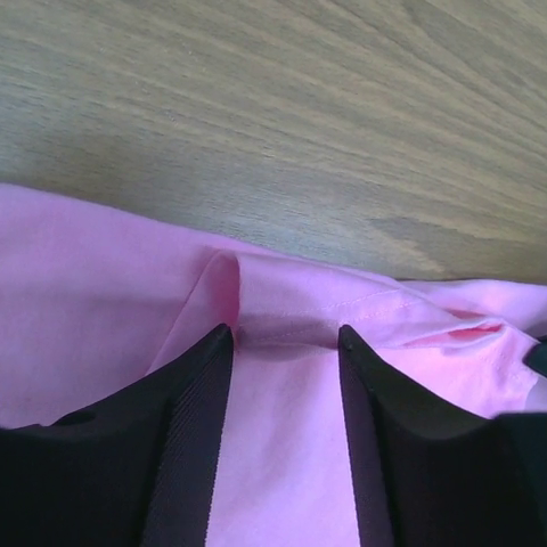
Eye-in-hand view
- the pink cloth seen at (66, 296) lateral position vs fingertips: 6.3 cm left
